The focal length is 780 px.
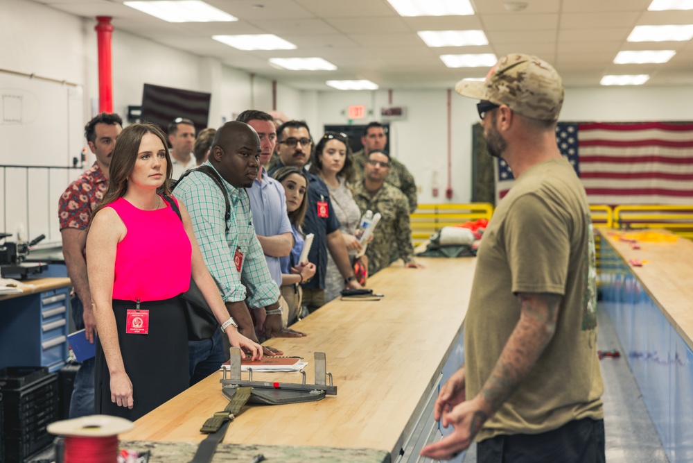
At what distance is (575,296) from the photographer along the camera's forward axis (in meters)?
1.67

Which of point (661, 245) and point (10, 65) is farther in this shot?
point (661, 245)

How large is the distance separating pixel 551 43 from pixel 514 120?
22.3 feet

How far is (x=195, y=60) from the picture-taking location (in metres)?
9.05

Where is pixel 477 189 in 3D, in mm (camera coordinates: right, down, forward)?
(2061, -653, 12227)

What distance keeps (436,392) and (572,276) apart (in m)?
1.29

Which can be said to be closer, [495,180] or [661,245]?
[661,245]

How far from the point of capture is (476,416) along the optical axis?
160cm

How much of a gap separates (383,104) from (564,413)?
1157 centimetres

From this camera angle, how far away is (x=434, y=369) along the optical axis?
8.73ft

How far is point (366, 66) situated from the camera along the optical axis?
392 inches

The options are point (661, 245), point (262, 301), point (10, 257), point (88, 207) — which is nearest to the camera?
point (262, 301)

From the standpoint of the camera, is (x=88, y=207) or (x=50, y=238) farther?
(x=50, y=238)

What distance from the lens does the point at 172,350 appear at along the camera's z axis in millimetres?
2572

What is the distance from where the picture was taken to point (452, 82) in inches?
472

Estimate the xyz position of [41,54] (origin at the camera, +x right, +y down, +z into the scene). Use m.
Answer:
(-2.41, -1.40, 6.16)

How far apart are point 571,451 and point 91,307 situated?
2.67 metres

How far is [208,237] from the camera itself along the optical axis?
2766mm

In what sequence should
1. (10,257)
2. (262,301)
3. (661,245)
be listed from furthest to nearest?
(661,245), (10,257), (262,301)

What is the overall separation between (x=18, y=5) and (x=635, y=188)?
8.27m

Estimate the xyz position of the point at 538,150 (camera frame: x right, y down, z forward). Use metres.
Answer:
(0.42, -0.18, 1.72)

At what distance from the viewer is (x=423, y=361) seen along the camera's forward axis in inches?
109

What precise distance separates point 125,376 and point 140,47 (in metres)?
5.91
